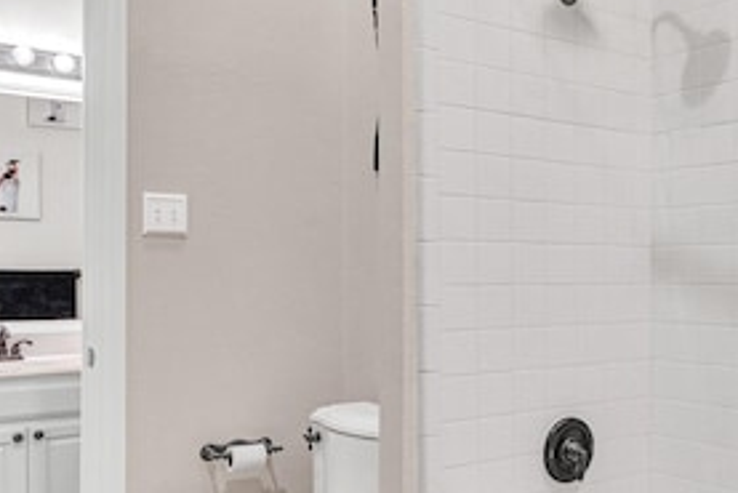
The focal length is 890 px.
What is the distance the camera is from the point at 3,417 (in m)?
3.43

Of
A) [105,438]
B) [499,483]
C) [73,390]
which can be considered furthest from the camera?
[73,390]

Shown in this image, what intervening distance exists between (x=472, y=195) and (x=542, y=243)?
0.23m

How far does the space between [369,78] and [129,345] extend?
3.45 feet

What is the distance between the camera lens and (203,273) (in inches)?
106

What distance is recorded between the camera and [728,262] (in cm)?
209

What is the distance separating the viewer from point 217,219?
2.71 metres

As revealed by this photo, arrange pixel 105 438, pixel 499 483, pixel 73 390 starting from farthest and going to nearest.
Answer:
pixel 73 390 → pixel 105 438 → pixel 499 483

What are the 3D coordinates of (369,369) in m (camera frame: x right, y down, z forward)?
(0.01, 0.38, 2.80)

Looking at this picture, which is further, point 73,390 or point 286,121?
point 73,390

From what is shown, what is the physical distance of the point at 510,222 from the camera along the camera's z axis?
2.11 m

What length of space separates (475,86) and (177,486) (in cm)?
142

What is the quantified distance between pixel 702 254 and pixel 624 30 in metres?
0.63

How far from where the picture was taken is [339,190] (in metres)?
2.93

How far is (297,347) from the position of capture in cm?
283

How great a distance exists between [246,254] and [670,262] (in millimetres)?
1249

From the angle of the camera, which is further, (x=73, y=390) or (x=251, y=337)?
(x=73, y=390)

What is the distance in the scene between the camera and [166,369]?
8.58 feet

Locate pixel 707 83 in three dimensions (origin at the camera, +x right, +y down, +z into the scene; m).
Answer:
(0.86, -0.42, 2.16)

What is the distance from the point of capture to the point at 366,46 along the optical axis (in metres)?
2.84

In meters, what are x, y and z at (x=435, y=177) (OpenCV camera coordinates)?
(0.16, -0.16, 2.02)

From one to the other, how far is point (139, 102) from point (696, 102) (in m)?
1.50

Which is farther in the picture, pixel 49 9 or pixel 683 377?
pixel 49 9
